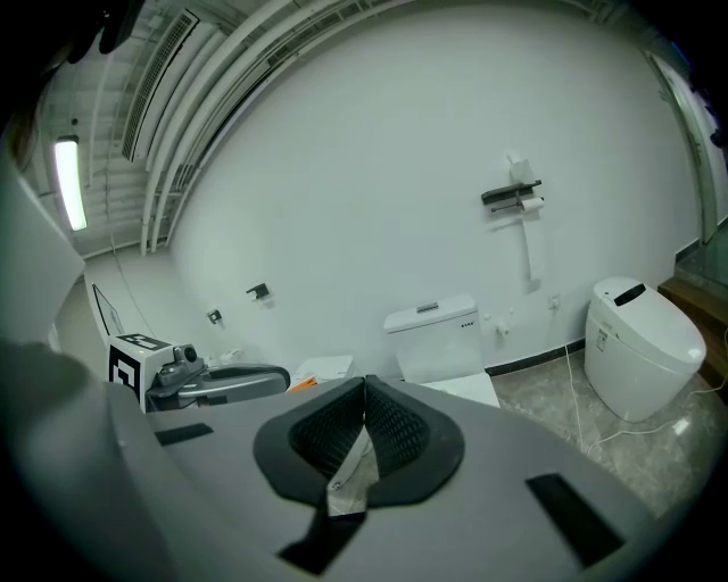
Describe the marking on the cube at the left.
A black-and-white square fiducial-style pattern
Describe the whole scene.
A wide fisheye view shows a pale-walled room with white toilets on a grey floor and a roll of paper hanging from a dark wall fixture. Exposed pipes and a lit lamp are on the ceiling at the left. A gripper with dark textured fingers fills the lower part of the view, with a black-and-white marker cube to its left.
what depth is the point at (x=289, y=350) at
~148.6 centimetres.
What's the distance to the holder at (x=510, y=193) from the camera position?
~58.1 centimetres.
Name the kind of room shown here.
A bathroom or toilet showroom
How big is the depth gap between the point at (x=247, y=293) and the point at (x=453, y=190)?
~70.5 centimetres.
